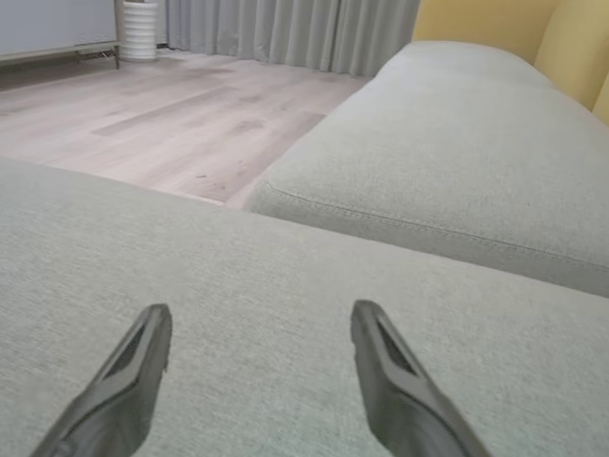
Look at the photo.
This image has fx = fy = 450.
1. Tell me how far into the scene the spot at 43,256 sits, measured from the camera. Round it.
24 cm.
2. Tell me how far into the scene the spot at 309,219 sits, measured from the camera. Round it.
50 cm.
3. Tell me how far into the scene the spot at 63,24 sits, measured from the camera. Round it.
235 cm.
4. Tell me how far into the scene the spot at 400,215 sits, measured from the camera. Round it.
48 cm.
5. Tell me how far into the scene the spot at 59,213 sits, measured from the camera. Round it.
30 cm.
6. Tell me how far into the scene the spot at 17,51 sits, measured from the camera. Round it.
210 cm.
